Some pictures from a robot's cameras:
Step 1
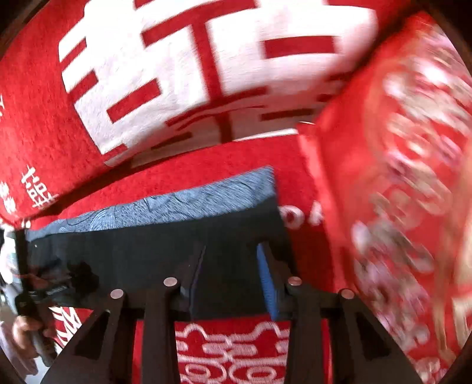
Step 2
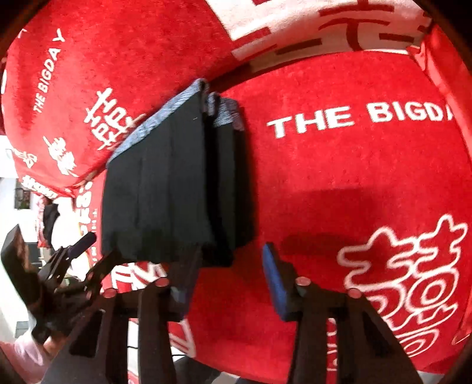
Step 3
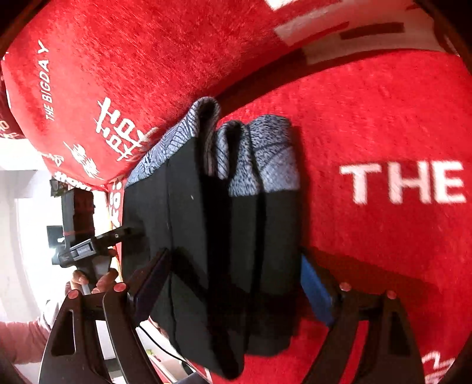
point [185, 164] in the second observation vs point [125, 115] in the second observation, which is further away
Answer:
point [125, 115] in the second observation
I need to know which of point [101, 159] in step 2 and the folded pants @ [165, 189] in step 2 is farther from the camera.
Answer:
point [101, 159] in step 2
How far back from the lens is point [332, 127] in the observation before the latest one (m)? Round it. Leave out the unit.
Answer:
0.15
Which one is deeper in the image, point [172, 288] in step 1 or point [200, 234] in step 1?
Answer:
point [200, 234] in step 1
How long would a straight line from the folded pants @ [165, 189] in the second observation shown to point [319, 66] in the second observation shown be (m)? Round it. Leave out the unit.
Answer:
0.24
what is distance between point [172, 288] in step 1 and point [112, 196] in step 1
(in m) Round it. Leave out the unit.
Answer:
0.22
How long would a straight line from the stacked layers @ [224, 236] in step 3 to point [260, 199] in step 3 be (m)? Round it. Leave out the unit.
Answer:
0.03
